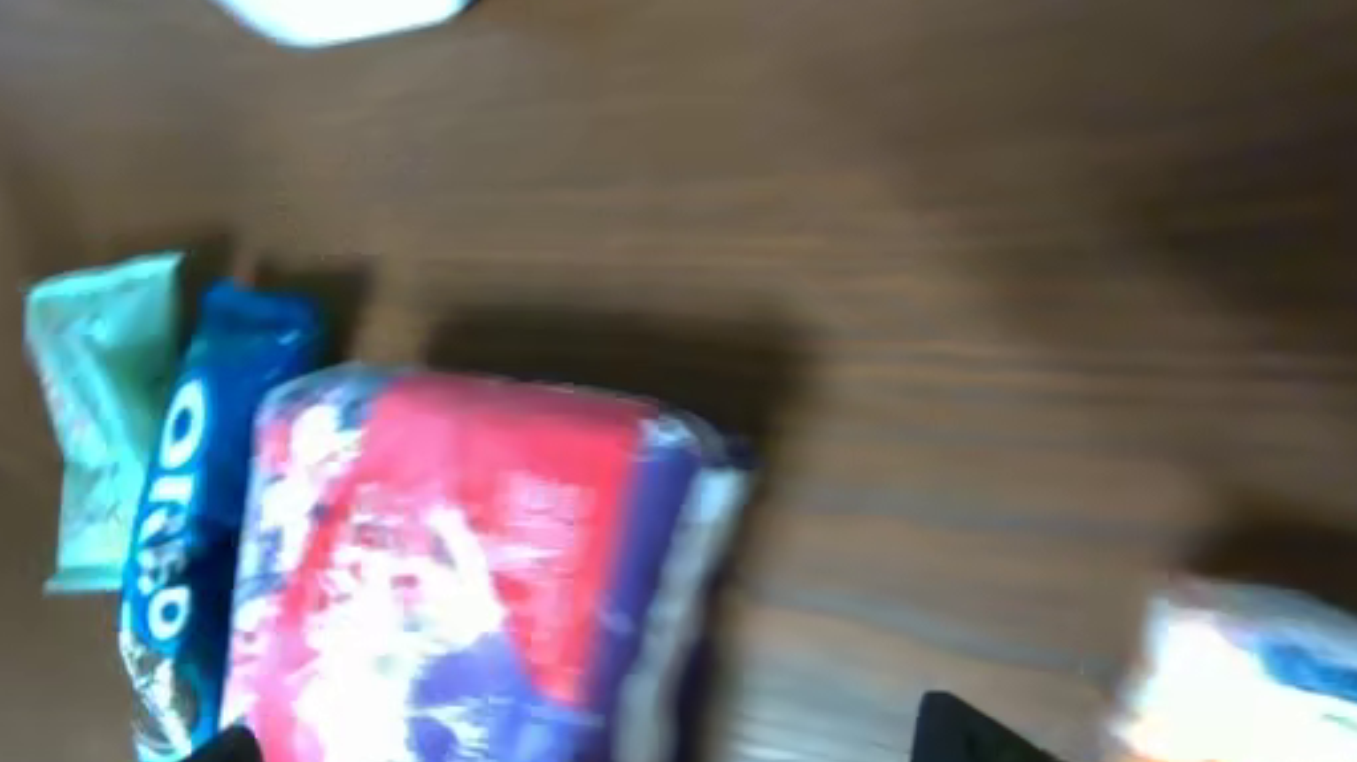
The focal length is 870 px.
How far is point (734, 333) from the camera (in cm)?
22.1
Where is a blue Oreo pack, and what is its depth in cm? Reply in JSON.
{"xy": [258, 343], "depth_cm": 27.3}
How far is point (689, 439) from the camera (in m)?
0.182
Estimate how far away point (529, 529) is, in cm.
18.8
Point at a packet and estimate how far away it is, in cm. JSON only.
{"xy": [487, 527], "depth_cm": 19.3}
